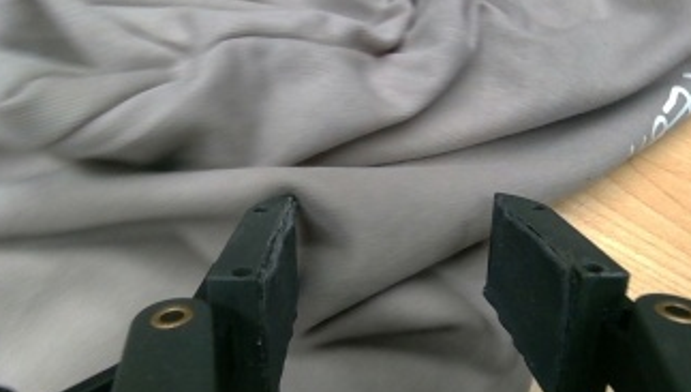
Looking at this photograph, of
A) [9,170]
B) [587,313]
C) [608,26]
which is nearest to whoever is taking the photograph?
[587,313]

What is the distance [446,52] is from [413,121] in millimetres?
22

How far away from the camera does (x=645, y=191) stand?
14.6 cm

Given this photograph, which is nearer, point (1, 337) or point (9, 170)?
point (1, 337)

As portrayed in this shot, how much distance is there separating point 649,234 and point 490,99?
0.067 m

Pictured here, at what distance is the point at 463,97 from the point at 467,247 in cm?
4.2

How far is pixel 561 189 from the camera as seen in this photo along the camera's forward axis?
0.126 metres

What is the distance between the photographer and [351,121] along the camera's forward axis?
4.55 inches

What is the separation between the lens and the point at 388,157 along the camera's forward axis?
123 millimetres

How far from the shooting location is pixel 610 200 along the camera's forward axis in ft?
0.467

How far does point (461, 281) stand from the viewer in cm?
10.9

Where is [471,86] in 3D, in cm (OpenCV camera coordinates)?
(3.5, -3.1, 12.9)

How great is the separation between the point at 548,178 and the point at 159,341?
10.3 centimetres

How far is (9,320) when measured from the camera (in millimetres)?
98

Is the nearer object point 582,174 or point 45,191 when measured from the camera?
point 45,191

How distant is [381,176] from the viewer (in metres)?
0.110

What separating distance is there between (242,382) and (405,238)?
0.047 metres

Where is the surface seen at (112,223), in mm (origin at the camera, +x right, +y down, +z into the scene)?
(-52, 6, 105)

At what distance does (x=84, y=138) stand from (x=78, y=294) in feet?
0.121

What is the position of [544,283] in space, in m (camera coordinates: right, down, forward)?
(0.032, 0.014, 0.075)

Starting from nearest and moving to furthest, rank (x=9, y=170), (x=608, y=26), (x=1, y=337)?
(x=1, y=337)
(x=9, y=170)
(x=608, y=26)

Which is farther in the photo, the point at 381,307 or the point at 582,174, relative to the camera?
the point at 582,174

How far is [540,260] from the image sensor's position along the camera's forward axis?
0.076m
